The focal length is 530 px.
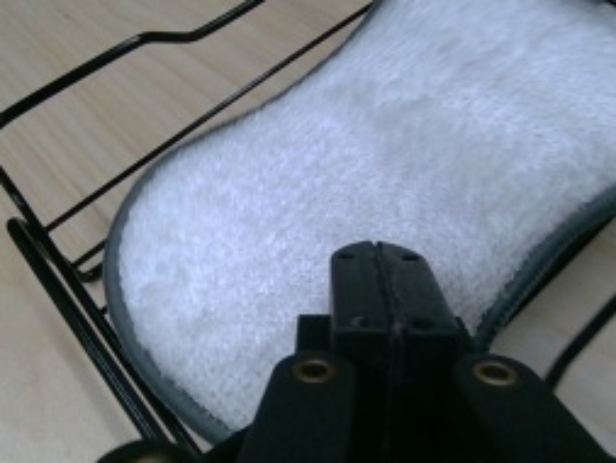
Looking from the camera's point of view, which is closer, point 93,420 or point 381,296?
point 381,296

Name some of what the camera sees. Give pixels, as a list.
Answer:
- sponge [390, 159]

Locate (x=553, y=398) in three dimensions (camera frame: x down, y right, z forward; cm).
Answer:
(2.0, 3.0, 6.3)

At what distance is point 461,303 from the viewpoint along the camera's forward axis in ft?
0.35

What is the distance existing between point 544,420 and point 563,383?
0.10 m

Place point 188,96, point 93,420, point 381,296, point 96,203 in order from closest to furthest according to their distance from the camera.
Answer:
point 381,296, point 93,420, point 96,203, point 188,96

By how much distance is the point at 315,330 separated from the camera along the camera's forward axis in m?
0.09

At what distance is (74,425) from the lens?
160mm

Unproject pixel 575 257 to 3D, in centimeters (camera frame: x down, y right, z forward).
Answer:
(0.8, 8.7, 16.9)

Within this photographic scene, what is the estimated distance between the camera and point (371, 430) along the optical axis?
7.6 centimetres

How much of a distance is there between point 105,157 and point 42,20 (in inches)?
3.79

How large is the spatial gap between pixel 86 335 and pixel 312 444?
0.451 ft

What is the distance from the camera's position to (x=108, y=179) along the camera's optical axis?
205 mm

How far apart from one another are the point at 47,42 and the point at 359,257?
0.714 ft

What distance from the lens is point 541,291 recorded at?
0.540 ft

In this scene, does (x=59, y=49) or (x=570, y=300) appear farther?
(x=59, y=49)

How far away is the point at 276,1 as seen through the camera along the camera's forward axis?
9.71 inches

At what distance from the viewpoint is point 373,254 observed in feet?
0.34
